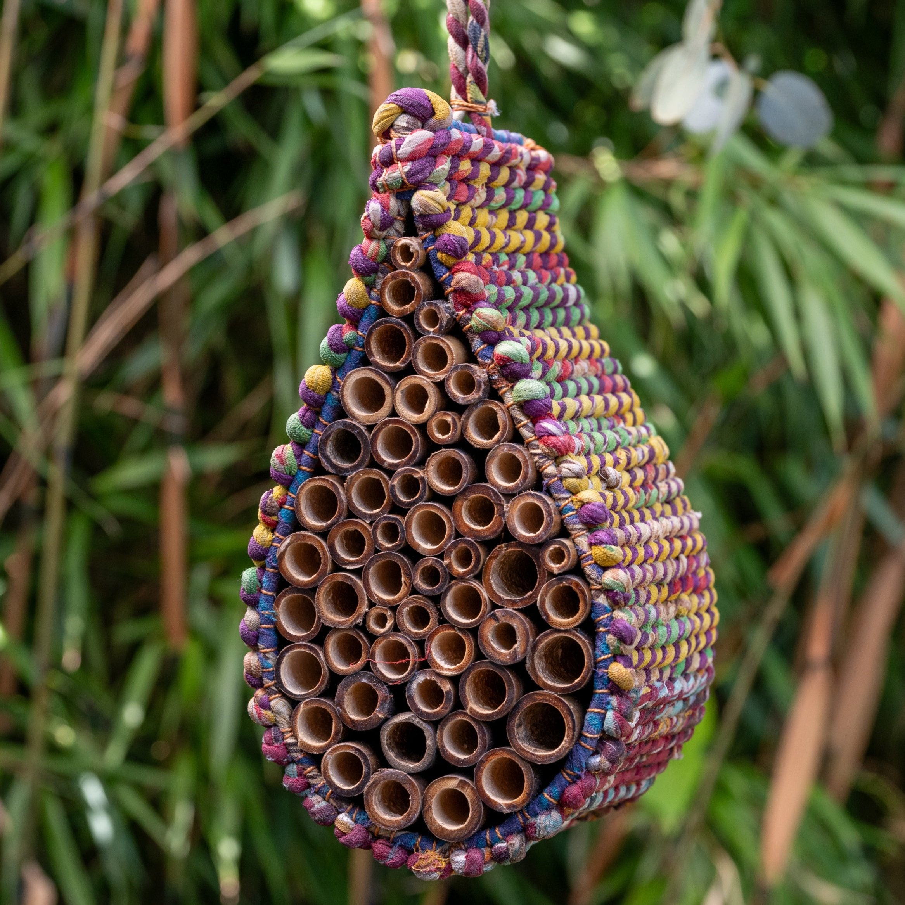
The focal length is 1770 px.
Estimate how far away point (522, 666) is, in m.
0.55
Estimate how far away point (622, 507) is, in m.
0.56
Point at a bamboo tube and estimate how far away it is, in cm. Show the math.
Location: (544, 726)
Endpoints: (510, 744), (580, 707)
Size in the image = √((580 - 510)² + (744 - 707)²) = 79 px
Real size ≈ 2.4 cm
Depth = focal length × real size / size in the image = 1770 × 2.4 / 79 = 53.8 cm
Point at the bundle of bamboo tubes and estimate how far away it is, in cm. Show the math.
Location: (429, 586)
Endpoints: (406, 238), (452, 840)
Size in the image = √((452 - 406)² + (840 - 238)²) = 604 px
Real size ≈ 18.9 cm
Depth = focal length × real size / size in the image = 1770 × 18.9 / 604 = 55.4 cm
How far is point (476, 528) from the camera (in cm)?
54.5
